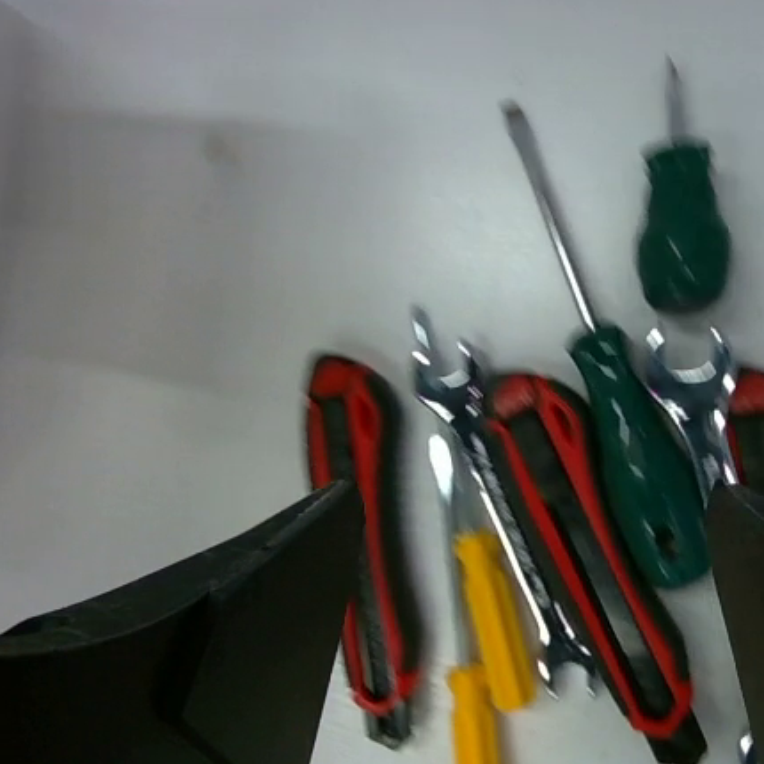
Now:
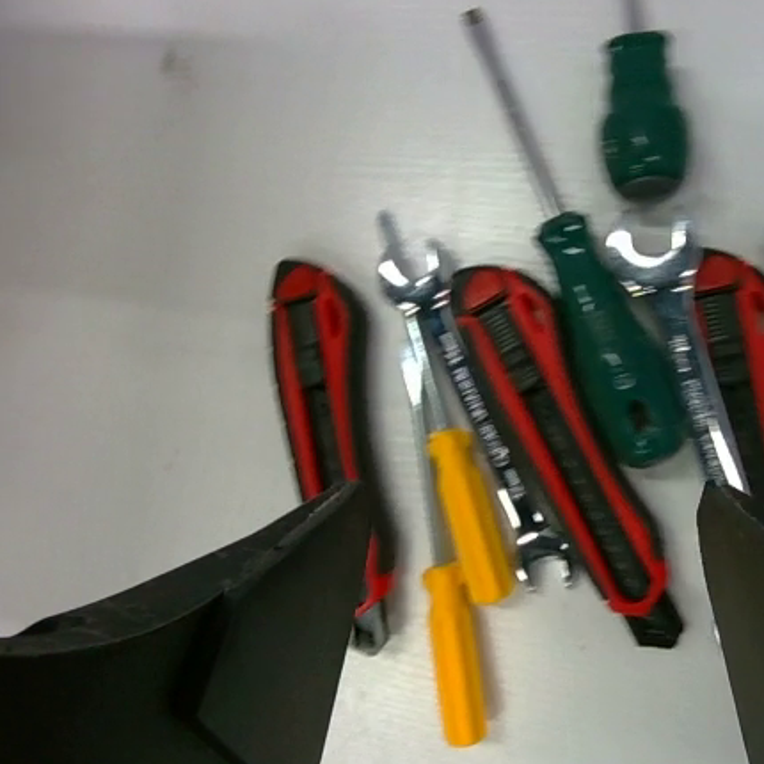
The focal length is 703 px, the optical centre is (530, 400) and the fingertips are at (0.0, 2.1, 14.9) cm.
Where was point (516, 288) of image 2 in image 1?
[548, 397]
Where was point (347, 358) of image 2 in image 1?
[379, 458]
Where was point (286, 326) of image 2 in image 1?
[320, 422]
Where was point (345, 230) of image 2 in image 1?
[380, 325]
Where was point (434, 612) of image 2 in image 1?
[457, 711]
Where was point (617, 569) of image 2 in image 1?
[640, 685]
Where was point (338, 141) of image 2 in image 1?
[375, 233]
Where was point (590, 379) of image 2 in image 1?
[619, 494]
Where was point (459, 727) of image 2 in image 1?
out of view
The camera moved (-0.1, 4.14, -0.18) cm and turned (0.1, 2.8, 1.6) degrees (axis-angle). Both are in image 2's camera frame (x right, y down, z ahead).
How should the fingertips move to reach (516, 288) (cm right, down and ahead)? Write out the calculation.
Match in image 1: (548, 397)
Lens distortion: small
Without the rotation = (548, 397) rotated by (-0.1, -2.8, -1.6) degrees = (514, 398)
Shift in y = 398 - 288 = 110 px
Pixels from centre = 398 - 400 = -2 px
Depth = (focal length * move down - pixels from centre * move ahead) / shift = (703 * 4.14 - (-2) * (-0.18)) / 110 = (2910.42 - 0.36) / 110 = 2910.06 / 110 = 26.5 cm
Right of the camera = (x - centre x) * depth / focal length = (516 - 530) * 26.5 / 703 = -0.5 cm
Down from the camera = (y - centre y) * depth / focal length = (288 - 400) * 26.5 / 703 = -4.2 cm
Offset = (right, down, depth) - fingertips = (-0.5, -4.2, 26.5) - (0.0, 2.1, 14.9) = (-0.5, -6.3, 11.6) cm
Between the fingers? no
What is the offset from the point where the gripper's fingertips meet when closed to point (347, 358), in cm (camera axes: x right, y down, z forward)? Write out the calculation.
Match in image 1: (379, 458)
Lens distortion: small
Without the rotation = (379, 458) rotated by (-0.1, -2.8, -1.6) degrees = (344, 465)
Shift in y = 465 - 358 = 107 px
Pixels from centre = 465 - 400 = 65 px
Depth = (focal length * move down - pixels from centre * move ahead) / shift = (703 * 4.14 - 65 * (-0.18)) / 107 = (2910.42 - (-11.7)) / 107 = 2922.12 / 107 = 27.3 cm
Right of the camera = (x - centre x) * depth / focal length = (347 - 530) * 27.3 / 703 = -7.1 cm
Down from the camera = (y - centre y) * depth / focal length = (358 - 400) * 27.3 / 703 = -1.6 cm
Offset = (right, down, depth) - fingertips = (-7.1, -1.6, 27.3) - (0.0, 2.1, 14.9) = (-7.1, -3.7, 12.4) cm
Between the fingers? no
